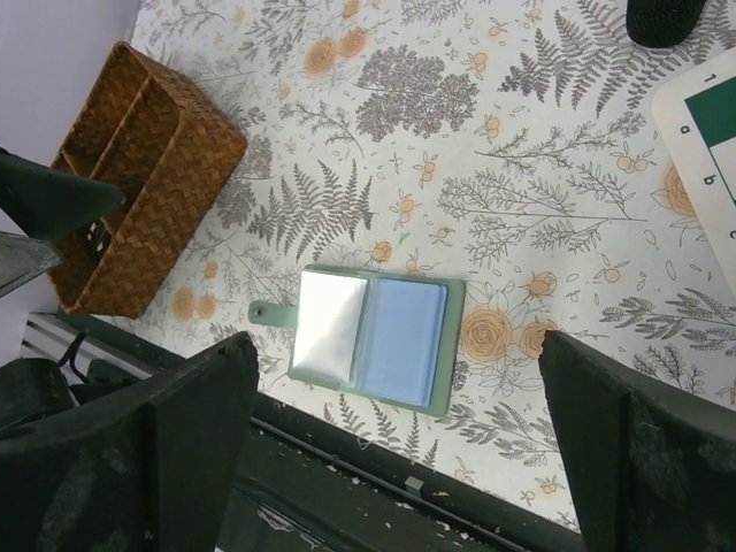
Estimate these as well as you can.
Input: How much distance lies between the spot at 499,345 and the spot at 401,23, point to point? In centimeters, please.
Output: 30.2
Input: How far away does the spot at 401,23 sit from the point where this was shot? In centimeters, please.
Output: 45.0
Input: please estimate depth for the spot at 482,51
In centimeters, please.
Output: 39.9
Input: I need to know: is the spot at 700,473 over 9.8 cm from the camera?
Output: No.
